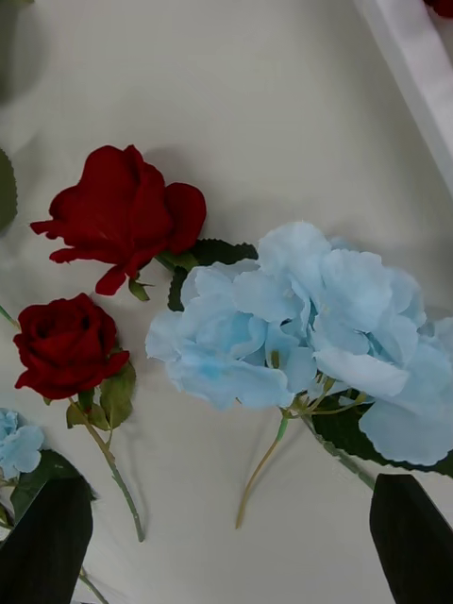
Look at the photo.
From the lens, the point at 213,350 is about 0.182 m away.
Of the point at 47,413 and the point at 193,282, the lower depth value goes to the point at 193,282.
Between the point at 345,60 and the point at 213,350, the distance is 0.155 m.
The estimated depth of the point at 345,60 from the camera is 0.178 m.
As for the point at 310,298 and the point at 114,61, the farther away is the point at 114,61.
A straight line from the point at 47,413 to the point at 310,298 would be 0.356 m long.
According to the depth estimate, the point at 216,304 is 0.184 m from the camera.
